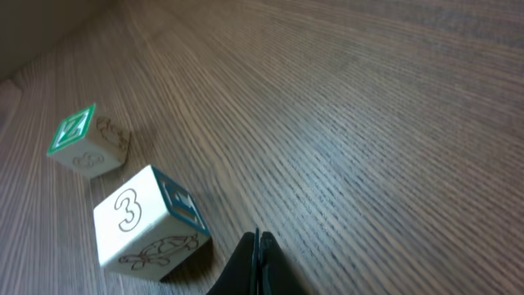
Exceeds 9 cm in width: the green-faced cube located at (x=90, y=143)? Write 1 for yes and 0 for no.
=> 0
Which sits in front relative to the camera, the pale whitish block located at (x=151, y=229) or the green-faced cube located at (x=90, y=143)?
=> The pale whitish block, it seems.
I'm wondering how far the green-faced cube located at (x=90, y=143) is from the pale whitish block located at (x=151, y=229).
=> Somewhere around 9.0 cm.
